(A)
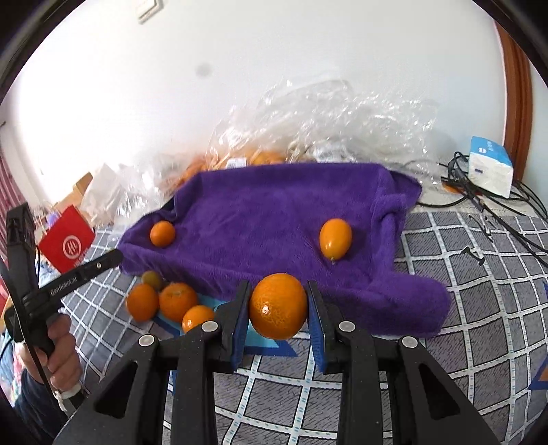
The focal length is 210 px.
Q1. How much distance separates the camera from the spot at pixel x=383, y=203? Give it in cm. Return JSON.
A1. {"answer_cm": 18.3}

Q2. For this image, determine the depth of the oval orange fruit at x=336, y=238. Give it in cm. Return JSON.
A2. {"answer_cm": 18.6}

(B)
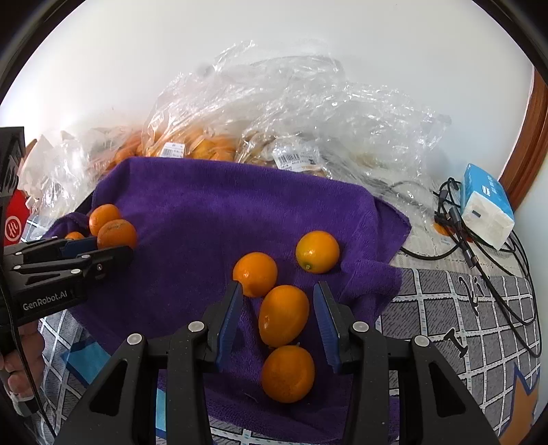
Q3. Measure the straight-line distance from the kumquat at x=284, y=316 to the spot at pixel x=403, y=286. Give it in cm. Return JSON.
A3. {"answer_cm": 11.4}

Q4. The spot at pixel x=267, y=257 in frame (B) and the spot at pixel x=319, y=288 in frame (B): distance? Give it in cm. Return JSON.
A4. {"answer_cm": 5.6}

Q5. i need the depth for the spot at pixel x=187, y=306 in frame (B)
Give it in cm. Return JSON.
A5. {"answer_cm": 14.5}

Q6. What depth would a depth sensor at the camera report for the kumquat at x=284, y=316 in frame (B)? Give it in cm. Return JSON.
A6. {"answer_cm": 11.9}

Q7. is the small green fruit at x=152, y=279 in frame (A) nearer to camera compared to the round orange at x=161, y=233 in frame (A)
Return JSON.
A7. {"answer": true}

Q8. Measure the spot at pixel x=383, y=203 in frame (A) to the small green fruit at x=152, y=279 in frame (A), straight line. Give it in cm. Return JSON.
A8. {"answer_cm": 26.3}

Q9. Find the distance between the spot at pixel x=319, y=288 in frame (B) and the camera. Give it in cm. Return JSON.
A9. {"answer_cm": 10.4}

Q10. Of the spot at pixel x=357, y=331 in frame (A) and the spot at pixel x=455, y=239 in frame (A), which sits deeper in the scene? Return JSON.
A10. {"answer": "spot at pixel x=455, y=239 in frame (A)"}

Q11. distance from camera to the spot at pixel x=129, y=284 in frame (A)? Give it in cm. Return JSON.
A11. {"answer_cm": 24.1}

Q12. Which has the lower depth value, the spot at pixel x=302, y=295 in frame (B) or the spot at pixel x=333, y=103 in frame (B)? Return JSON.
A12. {"answer": "spot at pixel x=302, y=295 in frame (B)"}

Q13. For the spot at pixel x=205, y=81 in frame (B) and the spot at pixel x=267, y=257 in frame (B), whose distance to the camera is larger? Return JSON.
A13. {"answer": "spot at pixel x=205, y=81 in frame (B)"}

